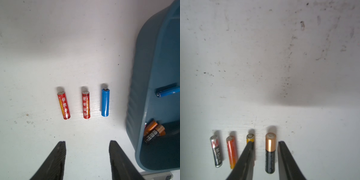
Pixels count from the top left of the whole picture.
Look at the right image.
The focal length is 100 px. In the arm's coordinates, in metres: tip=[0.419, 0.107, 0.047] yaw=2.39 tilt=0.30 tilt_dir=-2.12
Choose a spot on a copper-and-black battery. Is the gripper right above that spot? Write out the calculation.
Copper-and-black battery: pixel (270, 156)
Spot straight below the gripper: (266, 125)
Offset right in the image ≈ 0.006 m
Offset up in the image ≈ -0.034 m
Image right, in the arm's axes = (cos(yaw), sin(yaw)) = (cos(2.39), sin(2.39)) = (-0.731, 0.683)
Image up, in the arm's axes = (-sin(yaw), cos(yaw)) = (-0.683, -0.731)
Move = offset right × image right + offset up × image up = 0.006 × (-0.731, 0.683) + (-0.034) × (-0.683, -0.731) = (0.019, 0.029) m
Goal = tip + move = (0.419, 0.107) + (0.019, 0.029) = (0.438, 0.136) m
Length of the move = √(0.019² + 0.029²) = 0.035 m
Lined up (within 0.02 m)? 0.035 ≥ 0.02, so no
